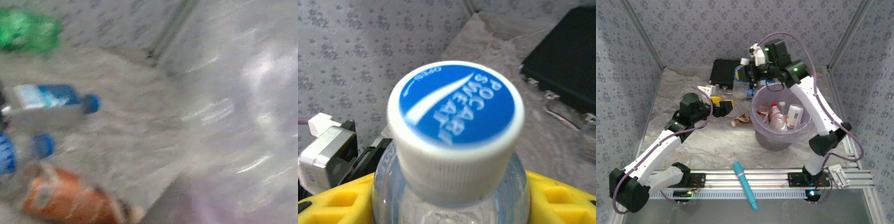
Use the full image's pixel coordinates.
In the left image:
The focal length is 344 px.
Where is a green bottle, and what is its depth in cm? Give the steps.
Pixel: (17, 30)
Edges: (12, 50), (16, 8)
Span in the image = sqrt((16 - 12)^2 + (50 - 8)^2) = 42 px
Actual span: about 6.8 cm
Depth = focal length * actual span / span in the image = 344 * 6.8 / 42 = 55.7 cm
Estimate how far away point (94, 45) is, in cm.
77.8
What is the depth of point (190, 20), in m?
0.84
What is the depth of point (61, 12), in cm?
65.1
